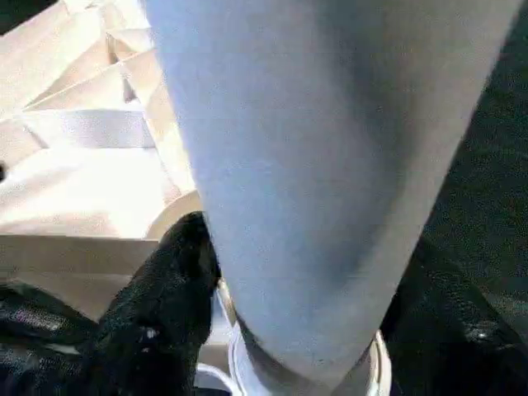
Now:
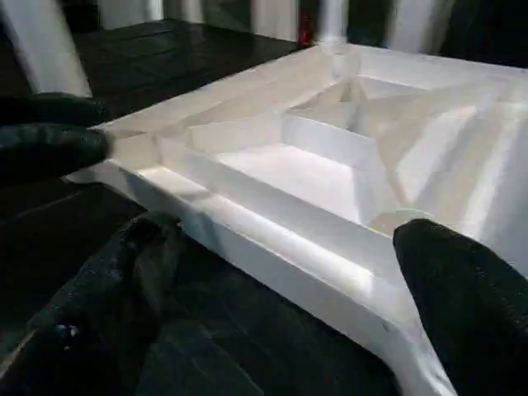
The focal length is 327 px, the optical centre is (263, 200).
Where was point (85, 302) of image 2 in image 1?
on the gripper
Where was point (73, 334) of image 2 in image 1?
on the gripper
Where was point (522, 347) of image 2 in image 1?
on the gripper
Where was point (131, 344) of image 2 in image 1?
on the gripper
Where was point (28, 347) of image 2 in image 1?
on the gripper
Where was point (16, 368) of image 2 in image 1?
on the gripper
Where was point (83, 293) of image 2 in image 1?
on the gripper
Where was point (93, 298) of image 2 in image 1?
on the gripper
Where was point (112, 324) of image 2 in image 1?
on the gripper
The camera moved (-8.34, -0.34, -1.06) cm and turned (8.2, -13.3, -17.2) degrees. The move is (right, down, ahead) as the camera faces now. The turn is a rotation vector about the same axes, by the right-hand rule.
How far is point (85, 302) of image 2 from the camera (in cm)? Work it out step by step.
In image 1: it moves with the camera, so can't triangulate
Depth by eye ≈ 6.1 cm
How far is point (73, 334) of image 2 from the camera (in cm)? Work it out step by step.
In image 1: it moves with the camera, so can't triangulate
Depth by eye ≈ 5.7 cm
